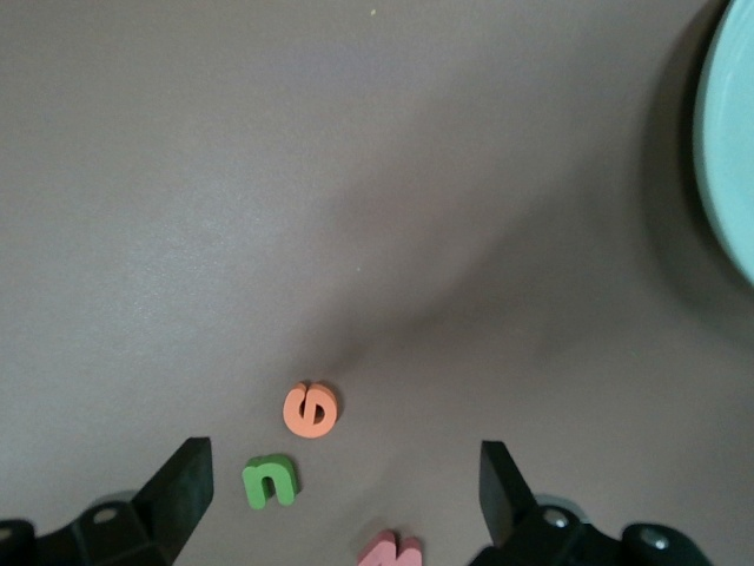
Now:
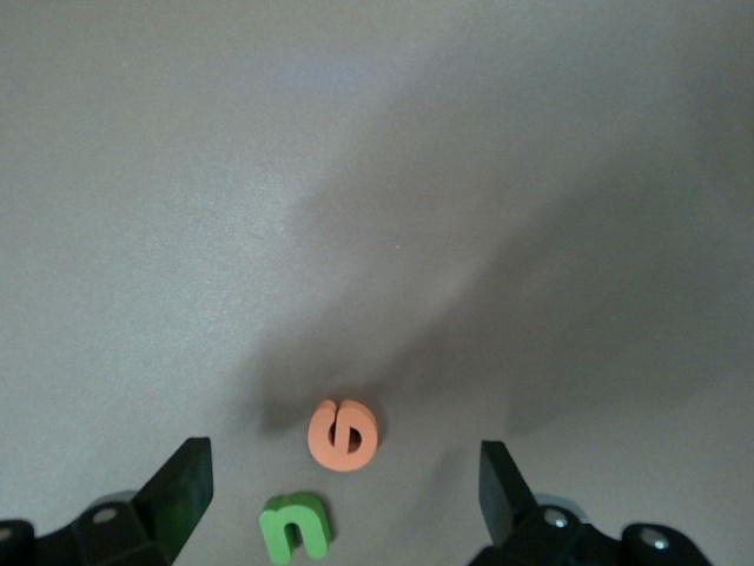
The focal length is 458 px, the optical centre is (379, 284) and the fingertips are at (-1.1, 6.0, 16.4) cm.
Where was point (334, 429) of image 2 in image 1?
[304, 405]
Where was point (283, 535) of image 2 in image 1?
[260, 486]
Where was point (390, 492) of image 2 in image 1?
[345, 455]
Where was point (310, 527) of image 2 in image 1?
[282, 481]
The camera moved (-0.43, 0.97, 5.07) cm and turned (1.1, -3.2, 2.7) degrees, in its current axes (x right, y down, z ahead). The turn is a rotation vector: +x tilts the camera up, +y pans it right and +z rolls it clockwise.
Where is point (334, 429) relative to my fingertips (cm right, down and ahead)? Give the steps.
Match in image 1: (304, 405)
Lens distortion: small
With the camera's turn undone = (304, 405) rotated by (-1.1, 3.2, -2.7) degrees = (336, 416)
Shift in y = 416 - 429 = -13 px
Pixels from centre = 416 - 284 = 132 px
Depth = (focal length * move down - pixels from centre * move ahead) / shift = (458 * 0.97 - 132 * 5.07) / (-13) = (444.26 - 669.24) / (-13) = -224.98 / (-13) = 17.3 cm
Right of the camera = (x - centre x) * depth / focal length = (334 - 379) * 17.3 / 458 = -1.7 cm
Down from the camera = (y - centre y) * depth / focal length = (429 - 284) * 17.3 / 458 = 5.5 cm
Offset = (right, down, depth) - fingertips = (-1.7, 5.5, 17.3) - (-1.1, 6.0, 16.4) = (-0.6, -0.5, 0.9) cm
Between the fingers? maybe
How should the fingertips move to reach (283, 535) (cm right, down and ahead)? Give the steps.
Match in image 1: (260, 486)
Lens distortion: small
With the camera's turn undone = (260, 486) rotated by (-1.1, 3.2, -2.7) degrees = (296, 499)
Shift in y = 499 - 535 = -36 px
Pixels from centre = 499 - 284 = 215 px
Depth = (focal length * move down - pixels from centre * move ahead) / shift = (458 * 0.97 - 215 * 5.07) / (-36) = (444.26 - 1090.05) / (-36) = -645.79 / (-36) = 17.9 cm
Right of the camera = (x - centre x) * depth / focal length = (283 - 379) * 17.9 / 458 = -3.8 cm
Down from the camera = (y - centre y) * depth / focal length = (535 - 284) * 17.9 / 458 = 9.8 cm
Offset = (right, down, depth) - fingertips = (-3.8, 9.8, 17.9) - (-1.1, 6.0, 16.4) = (-2.7, 3.8, 1.5) cm
Between the fingers? no
